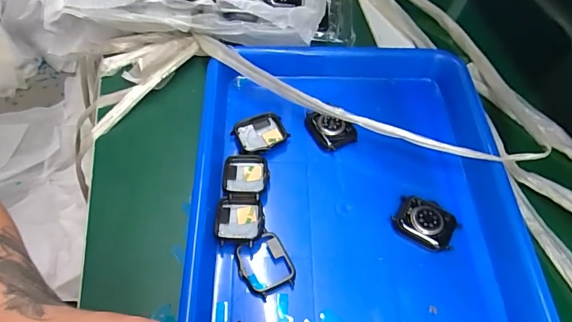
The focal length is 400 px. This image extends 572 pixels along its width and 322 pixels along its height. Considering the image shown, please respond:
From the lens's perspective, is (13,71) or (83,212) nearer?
(83,212)

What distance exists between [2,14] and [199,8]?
1144mm

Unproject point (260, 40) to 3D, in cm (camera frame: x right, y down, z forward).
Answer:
(-2.7, -12.0, 40.1)

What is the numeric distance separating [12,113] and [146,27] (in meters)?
1.136

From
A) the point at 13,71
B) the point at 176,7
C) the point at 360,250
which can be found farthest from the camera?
the point at 13,71

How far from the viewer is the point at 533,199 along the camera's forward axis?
1.202 ft

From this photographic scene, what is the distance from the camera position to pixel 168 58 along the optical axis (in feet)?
1.283

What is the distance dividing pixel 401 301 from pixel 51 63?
1457 mm

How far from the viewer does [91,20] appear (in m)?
0.385

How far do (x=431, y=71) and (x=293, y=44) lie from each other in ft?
0.456

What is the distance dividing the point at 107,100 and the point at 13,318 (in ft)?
0.850

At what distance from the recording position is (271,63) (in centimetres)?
40.3

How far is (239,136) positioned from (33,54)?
4.349ft

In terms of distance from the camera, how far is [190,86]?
407mm

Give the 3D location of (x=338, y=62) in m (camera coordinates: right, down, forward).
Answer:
(0.051, -0.098, 0.409)

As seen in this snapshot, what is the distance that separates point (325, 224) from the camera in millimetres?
328

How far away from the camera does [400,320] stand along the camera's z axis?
11.65 inches

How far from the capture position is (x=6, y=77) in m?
1.225

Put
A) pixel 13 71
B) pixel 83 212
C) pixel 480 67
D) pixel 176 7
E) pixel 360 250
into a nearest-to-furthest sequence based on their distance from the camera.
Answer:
pixel 360 250
pixel 176 7
pixel 480 67
pixel 83 212
pixel 13 71

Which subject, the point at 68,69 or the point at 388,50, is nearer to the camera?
the point at 388,50

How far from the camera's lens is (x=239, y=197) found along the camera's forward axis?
32.4 centimetres

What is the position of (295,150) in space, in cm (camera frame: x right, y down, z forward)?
(0.7, -0.9, 36.8)
